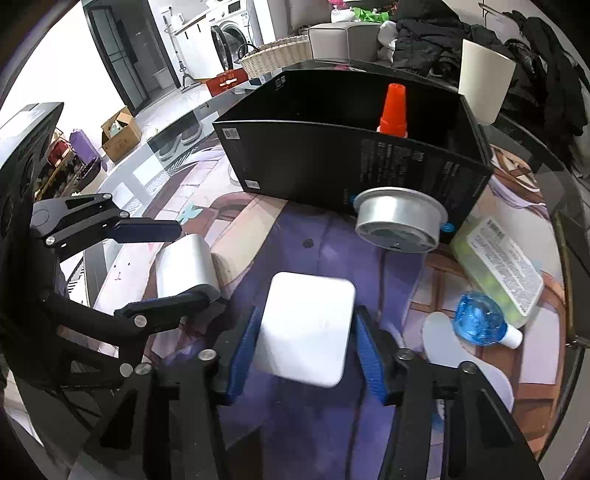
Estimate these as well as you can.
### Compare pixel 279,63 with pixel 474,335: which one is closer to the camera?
Pixel 474,335

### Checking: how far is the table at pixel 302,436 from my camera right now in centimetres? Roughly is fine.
About 10 cm

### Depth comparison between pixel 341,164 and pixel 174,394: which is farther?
Pixel 341,164

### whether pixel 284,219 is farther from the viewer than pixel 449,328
Yes

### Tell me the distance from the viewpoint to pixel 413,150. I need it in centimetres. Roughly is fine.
About 9 cm

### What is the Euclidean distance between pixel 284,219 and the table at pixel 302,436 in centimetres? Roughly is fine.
About 15 cm

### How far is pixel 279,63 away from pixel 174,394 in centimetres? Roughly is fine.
About 121 cm

